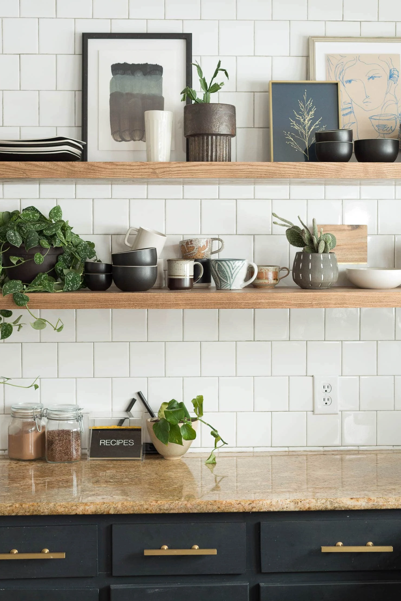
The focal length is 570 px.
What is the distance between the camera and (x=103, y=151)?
203cm

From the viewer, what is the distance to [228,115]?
73.5 inches

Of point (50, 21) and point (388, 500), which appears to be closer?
point (388, 500)

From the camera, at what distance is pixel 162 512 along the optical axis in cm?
159

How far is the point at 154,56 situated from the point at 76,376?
1182mm

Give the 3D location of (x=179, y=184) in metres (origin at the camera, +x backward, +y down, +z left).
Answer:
(-2.08, -0.42, 0.08)

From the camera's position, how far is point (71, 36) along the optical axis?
2032 millimetres

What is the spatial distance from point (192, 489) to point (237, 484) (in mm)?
149

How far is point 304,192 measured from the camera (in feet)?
6.86

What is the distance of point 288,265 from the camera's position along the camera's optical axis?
2.09 m

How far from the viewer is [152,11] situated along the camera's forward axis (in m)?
2.03

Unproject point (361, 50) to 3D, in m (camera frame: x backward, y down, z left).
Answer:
(-2.05, -0.90, -0.58)

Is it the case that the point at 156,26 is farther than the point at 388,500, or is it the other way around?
the point at 156,26

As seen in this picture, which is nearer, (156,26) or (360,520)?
(360,520)

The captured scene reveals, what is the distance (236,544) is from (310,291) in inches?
31.6

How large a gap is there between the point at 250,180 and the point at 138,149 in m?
0.42

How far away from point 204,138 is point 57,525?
126 centimetres

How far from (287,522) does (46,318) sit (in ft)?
3.58

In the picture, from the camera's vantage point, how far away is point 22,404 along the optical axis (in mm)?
2061

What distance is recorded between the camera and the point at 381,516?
5.38 ft

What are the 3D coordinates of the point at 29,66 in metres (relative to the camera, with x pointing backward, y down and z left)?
(-2.04, -0.84, 0.61)
